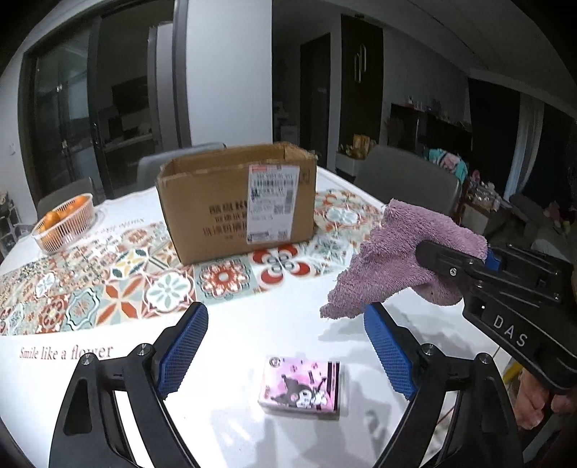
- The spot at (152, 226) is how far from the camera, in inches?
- The depth is 17.7 inches.
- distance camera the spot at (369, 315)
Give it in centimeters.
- Roughly 10.6 centimeters from the viewpoint.
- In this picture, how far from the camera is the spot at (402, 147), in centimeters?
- Depth: 258.4 centimeters.
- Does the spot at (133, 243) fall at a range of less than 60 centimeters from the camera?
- Yep.
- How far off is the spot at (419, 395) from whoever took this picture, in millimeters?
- Roughly 49 millimeters from the viewpoint.
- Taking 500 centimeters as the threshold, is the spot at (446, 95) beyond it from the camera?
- Nope.
